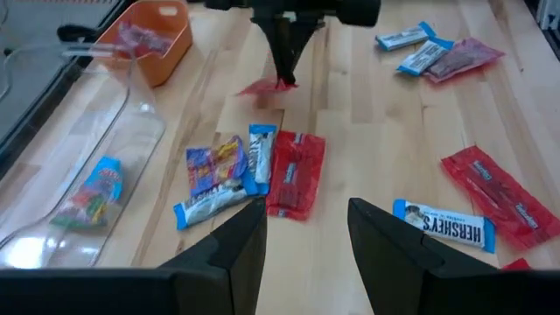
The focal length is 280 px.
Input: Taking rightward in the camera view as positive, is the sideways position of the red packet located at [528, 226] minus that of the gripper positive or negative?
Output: Positive.
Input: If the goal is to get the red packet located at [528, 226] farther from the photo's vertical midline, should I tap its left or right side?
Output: Left.
